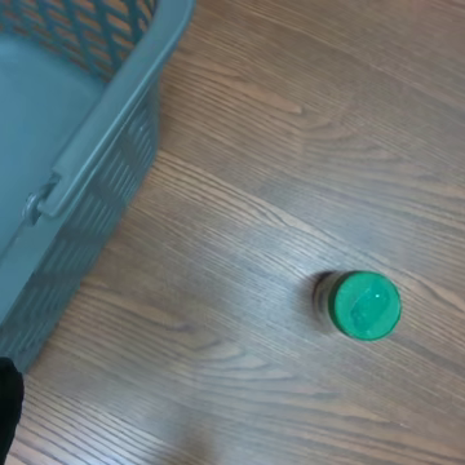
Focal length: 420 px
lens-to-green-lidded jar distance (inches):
15.5
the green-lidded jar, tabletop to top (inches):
3.4
